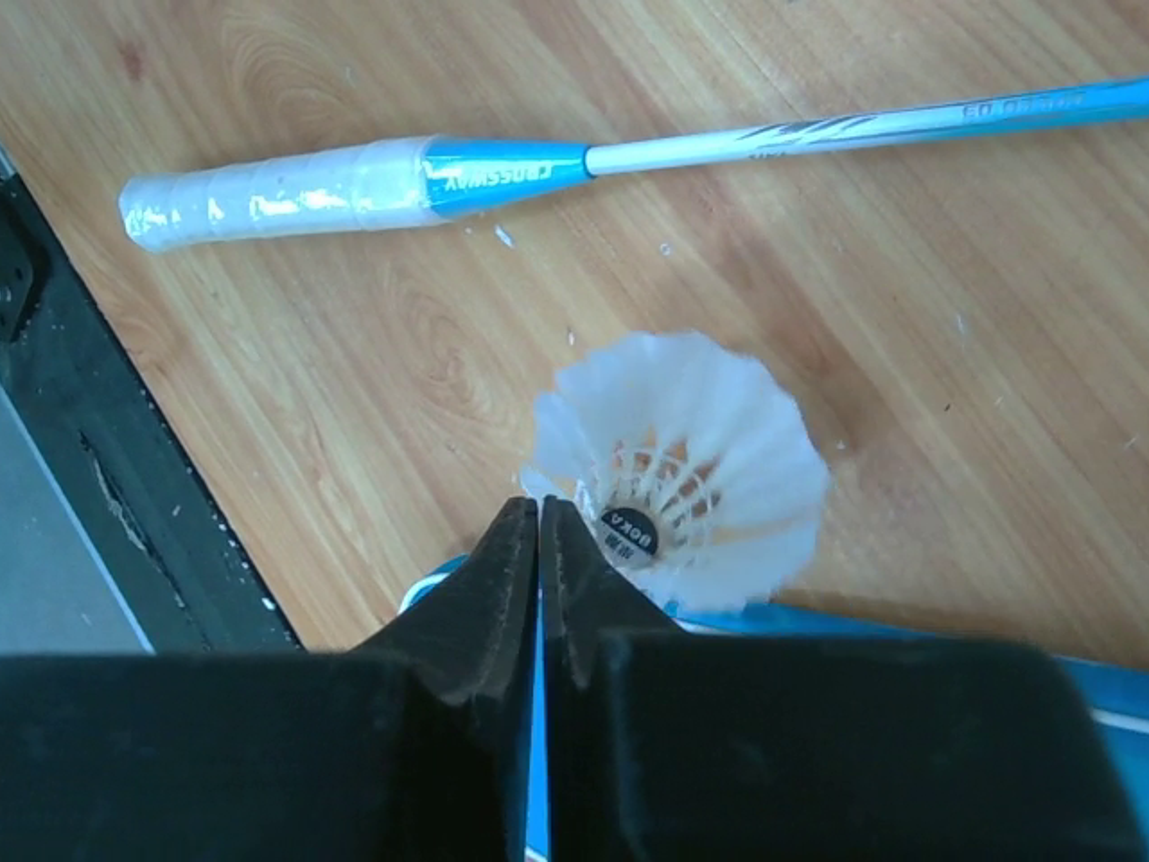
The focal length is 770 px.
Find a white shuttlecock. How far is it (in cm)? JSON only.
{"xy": [677, 449], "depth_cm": 15.4}
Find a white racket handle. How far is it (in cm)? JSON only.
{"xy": [354, 187], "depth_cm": 23.0}
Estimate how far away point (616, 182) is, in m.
0.211
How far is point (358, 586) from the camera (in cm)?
32.0
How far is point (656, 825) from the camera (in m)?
0.030
